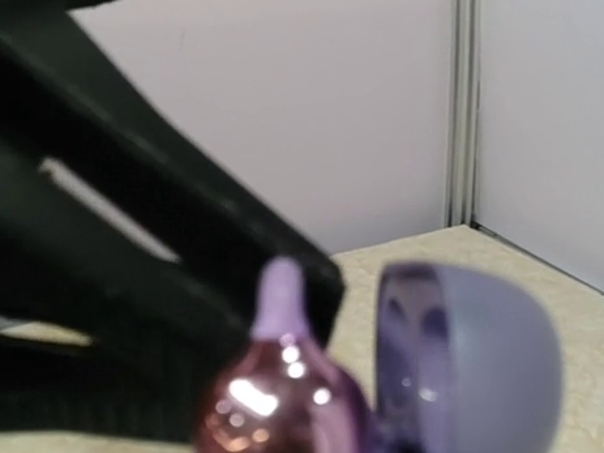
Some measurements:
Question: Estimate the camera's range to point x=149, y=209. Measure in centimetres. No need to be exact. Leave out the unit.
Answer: 8

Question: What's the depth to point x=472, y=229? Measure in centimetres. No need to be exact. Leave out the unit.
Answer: 96

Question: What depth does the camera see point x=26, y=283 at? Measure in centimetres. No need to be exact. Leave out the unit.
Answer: 7

